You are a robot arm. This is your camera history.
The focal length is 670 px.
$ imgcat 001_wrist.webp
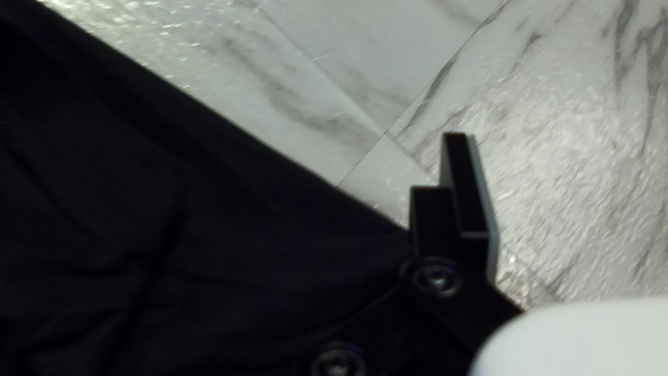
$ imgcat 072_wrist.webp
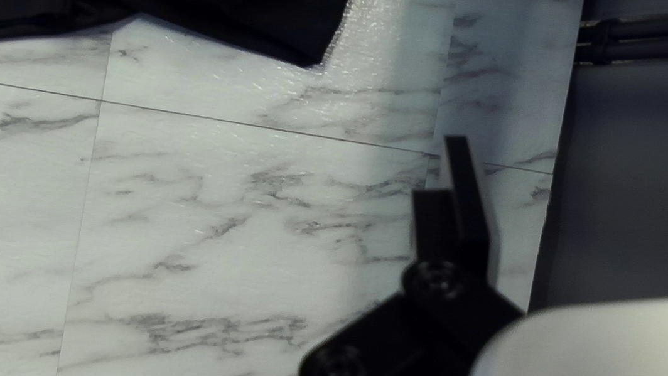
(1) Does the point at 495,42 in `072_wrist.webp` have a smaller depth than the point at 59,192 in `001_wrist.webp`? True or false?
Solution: false
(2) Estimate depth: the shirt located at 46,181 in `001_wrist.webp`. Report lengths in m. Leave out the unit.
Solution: 0.278
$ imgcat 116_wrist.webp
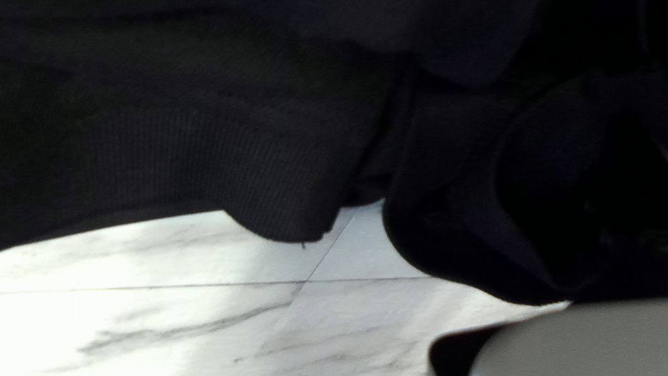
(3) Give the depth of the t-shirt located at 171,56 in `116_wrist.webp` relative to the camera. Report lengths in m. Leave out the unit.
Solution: 0.122
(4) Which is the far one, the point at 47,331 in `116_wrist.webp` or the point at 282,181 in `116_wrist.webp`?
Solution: point at 47,331 in `116_wrist.webp`
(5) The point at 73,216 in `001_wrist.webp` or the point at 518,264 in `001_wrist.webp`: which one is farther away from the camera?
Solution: point at 518,264 in `001_wrist.webp`
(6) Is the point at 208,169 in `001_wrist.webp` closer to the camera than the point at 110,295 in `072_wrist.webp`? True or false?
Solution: true
